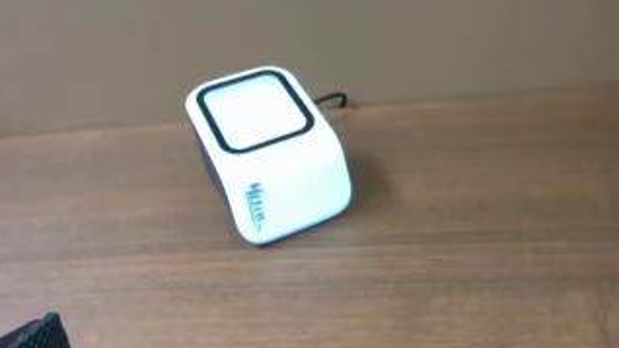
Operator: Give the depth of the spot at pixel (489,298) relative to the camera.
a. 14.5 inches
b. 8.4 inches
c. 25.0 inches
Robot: a.
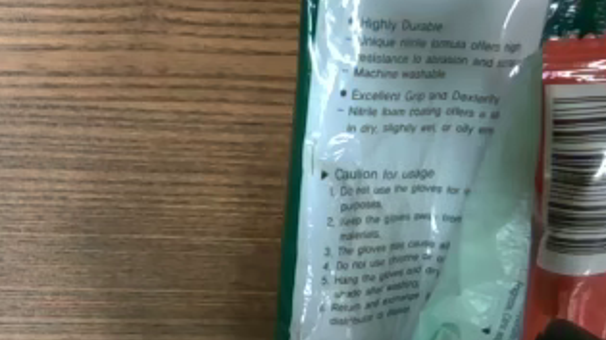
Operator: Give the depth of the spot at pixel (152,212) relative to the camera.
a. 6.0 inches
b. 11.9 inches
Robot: a.
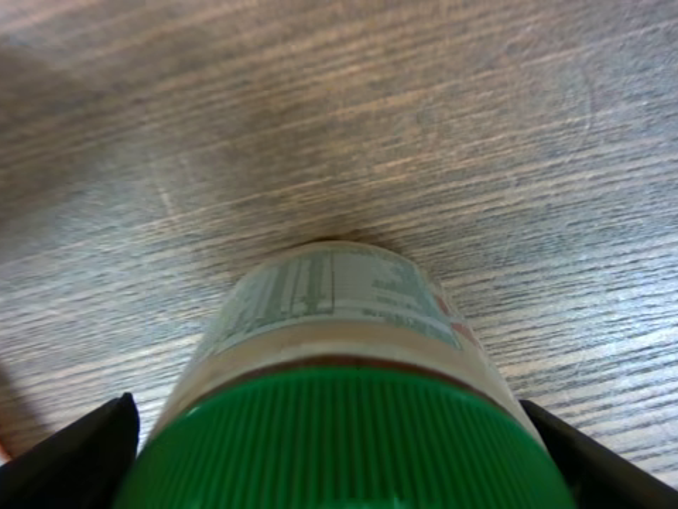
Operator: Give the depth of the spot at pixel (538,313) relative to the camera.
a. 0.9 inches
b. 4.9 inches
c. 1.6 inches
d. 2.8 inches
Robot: b.
